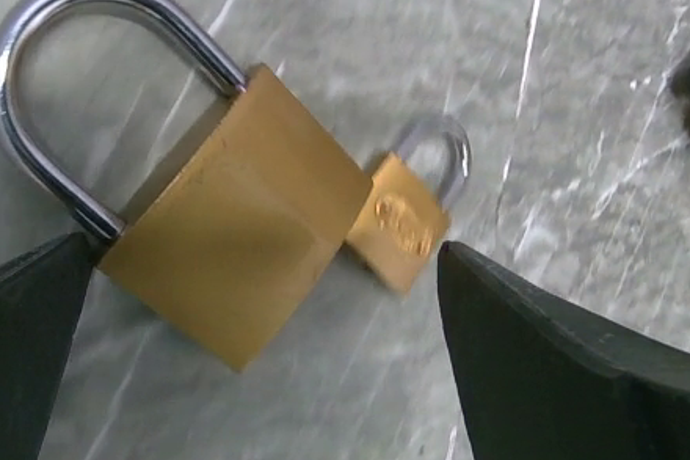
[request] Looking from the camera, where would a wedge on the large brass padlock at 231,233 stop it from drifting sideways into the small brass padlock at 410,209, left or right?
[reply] right
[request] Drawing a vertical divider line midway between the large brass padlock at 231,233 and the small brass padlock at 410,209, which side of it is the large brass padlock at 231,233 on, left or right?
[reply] left
